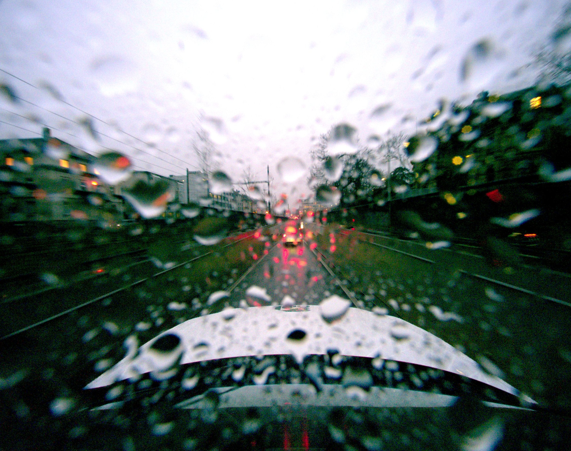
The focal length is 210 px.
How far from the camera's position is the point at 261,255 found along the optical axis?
11.3 m

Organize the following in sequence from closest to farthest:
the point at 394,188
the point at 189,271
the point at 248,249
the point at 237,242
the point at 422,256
the point at 422,256 → the point at 189,271 → the point at 237,242 → the point at 248,249 → the point at 394,188

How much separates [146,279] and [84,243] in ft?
3.34

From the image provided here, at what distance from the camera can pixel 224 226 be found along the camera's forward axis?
318 inches

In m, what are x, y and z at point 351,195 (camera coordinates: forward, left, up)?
(44.41, -12.89, 5.96)

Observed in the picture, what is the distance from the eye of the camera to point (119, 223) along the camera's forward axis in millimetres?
3144

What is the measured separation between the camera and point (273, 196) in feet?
130

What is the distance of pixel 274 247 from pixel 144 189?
5161 cm

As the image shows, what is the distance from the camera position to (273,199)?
130ft

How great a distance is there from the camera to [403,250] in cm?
491

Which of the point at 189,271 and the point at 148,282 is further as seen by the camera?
the point at 189,271

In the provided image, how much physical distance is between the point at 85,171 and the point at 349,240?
163 ft

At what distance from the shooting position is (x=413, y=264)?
450 cm

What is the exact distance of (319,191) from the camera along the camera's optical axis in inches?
2276

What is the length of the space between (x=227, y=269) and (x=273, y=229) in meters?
16.6

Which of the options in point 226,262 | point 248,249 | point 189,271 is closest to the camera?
point 189,271

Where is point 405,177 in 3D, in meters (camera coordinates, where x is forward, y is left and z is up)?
(36.90, -20.06, 7.96)

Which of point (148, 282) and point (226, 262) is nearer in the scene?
point (148, 282)

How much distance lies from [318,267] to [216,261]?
11.4 feet

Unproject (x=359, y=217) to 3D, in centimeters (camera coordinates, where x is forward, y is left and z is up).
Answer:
(888, -291, 27)

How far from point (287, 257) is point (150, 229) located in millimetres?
13789

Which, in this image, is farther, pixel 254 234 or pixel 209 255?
pixel 254 234

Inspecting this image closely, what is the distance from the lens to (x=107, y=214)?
294 centimetres
